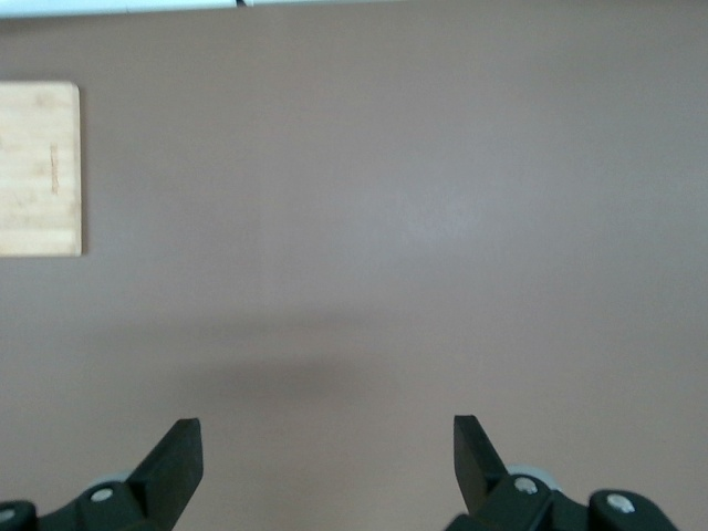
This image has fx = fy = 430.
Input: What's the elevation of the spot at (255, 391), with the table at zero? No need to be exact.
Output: Its height is 0 cm.
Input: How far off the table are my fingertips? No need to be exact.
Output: The tips are 44 cm up.
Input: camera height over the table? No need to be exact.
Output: The camera is at 60 cm.
